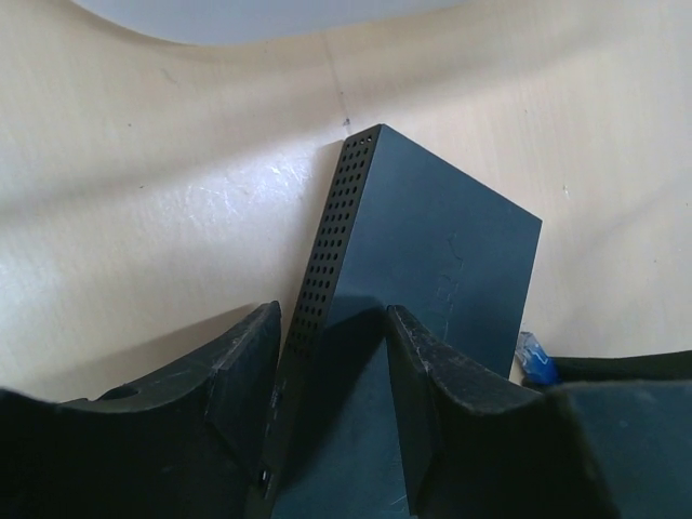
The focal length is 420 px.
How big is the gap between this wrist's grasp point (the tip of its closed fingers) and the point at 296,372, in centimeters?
2.4

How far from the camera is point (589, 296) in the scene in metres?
0.265

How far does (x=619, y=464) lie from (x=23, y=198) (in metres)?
0.142

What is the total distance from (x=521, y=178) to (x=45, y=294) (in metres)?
0.216

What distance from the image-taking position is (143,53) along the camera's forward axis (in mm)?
130

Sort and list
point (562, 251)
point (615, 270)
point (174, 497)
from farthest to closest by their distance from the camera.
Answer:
point (615, 270) > point (562, 251) > point (174, 497)

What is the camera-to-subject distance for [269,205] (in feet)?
0.502

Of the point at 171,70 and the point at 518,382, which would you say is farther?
the point at 518,382

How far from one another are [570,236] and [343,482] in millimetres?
196

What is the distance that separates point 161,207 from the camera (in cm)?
13.4

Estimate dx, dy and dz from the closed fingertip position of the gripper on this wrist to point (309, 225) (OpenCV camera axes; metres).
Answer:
(-0.009, -0.032, 0.012)

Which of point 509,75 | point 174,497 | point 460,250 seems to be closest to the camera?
point 174,497

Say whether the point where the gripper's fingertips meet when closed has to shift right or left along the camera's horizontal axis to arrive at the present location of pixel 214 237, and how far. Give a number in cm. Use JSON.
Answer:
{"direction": "left", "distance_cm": 4.0}

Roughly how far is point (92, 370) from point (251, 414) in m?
0.053

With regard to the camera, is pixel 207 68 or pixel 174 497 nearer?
pixel 174 497

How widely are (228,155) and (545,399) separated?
0.132 meters

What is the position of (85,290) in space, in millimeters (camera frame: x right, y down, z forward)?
(-77, 7, 123)

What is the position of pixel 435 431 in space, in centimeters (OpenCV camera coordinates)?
(1.4, 2.8, 7.0)

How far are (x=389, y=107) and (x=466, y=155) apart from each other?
49 mm

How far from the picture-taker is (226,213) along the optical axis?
5.70 inches

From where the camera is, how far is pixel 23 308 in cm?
11.5

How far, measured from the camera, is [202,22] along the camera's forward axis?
0.131 meters

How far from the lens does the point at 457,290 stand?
0.169 meters

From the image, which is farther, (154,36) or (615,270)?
(615,270)

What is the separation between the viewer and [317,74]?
162 millimetres

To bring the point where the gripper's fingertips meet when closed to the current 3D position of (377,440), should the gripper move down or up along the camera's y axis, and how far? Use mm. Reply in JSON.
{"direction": "down", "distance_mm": 46}

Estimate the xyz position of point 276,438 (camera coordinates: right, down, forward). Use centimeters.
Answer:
(-2.4, 5.7, 14.0)
